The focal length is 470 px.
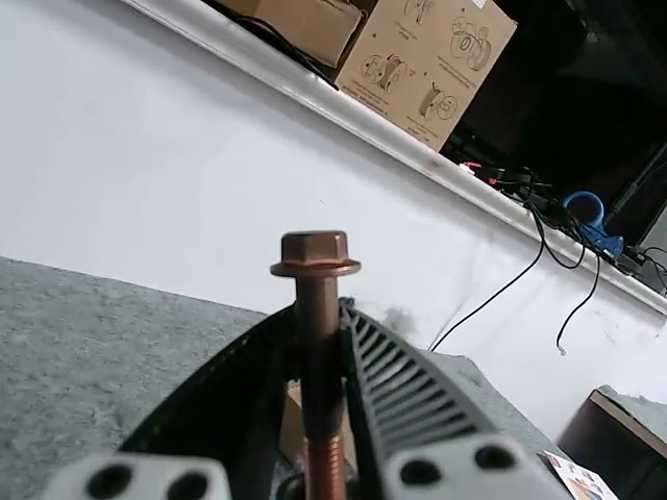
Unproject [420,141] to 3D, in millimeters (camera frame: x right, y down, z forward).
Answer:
(98, -126, 535)

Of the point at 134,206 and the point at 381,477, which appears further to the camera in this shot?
the point at 134,206

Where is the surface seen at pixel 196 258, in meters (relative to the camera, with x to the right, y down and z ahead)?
(-0.143, 0.008, 0.487)

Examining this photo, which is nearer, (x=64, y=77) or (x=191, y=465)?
(x=191, y=465)

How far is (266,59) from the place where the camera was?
414mm

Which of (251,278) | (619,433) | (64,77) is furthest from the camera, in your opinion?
(619,433)

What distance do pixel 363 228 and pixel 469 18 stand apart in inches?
10.11

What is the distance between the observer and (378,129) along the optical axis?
50.0cm

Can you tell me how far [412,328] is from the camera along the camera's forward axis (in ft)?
2.347

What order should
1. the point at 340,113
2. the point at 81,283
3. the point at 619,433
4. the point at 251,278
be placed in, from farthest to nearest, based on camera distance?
the point at 619,433 > the point at 251,278 > the point at 340,113 > the point at 81,283

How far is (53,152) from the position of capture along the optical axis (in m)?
0.381

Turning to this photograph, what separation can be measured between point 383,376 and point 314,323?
2.1 centimetres

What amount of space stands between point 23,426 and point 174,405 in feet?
0.739

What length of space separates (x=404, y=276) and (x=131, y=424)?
43.0 centimetres

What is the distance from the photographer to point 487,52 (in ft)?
1.714

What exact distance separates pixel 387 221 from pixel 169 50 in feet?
1.039

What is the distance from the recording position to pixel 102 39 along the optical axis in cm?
36.4

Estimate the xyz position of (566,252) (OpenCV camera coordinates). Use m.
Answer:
(0.381, 0.002, 0.775)

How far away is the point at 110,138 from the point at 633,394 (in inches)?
51.68

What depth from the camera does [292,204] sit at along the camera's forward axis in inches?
20.31

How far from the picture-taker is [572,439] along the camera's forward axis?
1.127 m

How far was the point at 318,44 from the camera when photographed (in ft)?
1.443

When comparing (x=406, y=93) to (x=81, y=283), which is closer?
(x=81, y=283)
